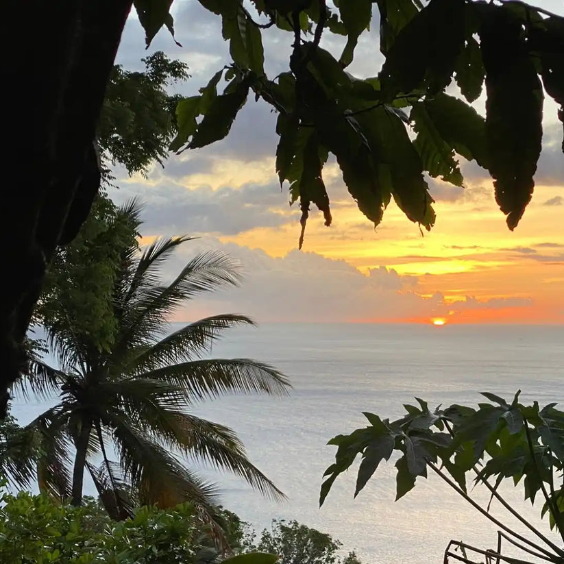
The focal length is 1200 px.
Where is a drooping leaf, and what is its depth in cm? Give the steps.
Position in the image: (510, 113)
Opposite edges: (500, 8), (517, 224)
Size in pixels = sqrt((517 - 500)^2 + (224 - 8)^2) = 217 px
Actual size ≈ 28.1 cm
Depth = focal length * actual size / size in pixels = 1200 * 28.1 / 217 = 155.4 cm
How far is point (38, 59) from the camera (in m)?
1.46
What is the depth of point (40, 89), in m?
1.46
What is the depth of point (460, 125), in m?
1.63
